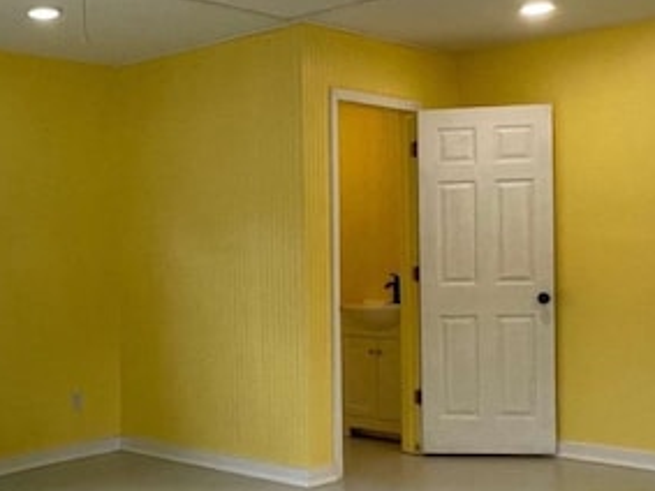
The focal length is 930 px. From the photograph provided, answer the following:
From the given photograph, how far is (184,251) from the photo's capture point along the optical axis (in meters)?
5.34

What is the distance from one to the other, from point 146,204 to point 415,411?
6.65 feet

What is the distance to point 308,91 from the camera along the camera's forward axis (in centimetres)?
487

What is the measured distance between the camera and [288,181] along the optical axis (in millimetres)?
4873

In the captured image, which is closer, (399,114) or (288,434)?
(288,434)

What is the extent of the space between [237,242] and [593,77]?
2.15 meters

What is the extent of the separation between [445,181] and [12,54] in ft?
8.48

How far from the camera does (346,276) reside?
21.6 feet

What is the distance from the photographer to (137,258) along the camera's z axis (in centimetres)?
556

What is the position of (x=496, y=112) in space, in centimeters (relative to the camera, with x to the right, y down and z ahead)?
(93, -75, 553)

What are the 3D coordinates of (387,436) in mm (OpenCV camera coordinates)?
(371, 1231, 6043)

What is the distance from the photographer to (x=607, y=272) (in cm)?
540

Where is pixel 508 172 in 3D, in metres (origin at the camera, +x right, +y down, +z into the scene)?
(1.00, -0.41, 5.52)

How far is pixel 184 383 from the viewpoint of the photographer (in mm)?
5345

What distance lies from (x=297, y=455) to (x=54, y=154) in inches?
87.9

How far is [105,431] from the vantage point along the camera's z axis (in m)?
5.57

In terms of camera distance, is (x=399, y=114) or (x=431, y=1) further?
(x=399, y=114)

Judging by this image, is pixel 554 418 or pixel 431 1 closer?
pixel 431 1

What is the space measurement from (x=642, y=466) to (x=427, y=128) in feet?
7.18

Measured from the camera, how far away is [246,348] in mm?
5067

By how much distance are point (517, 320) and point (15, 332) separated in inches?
113
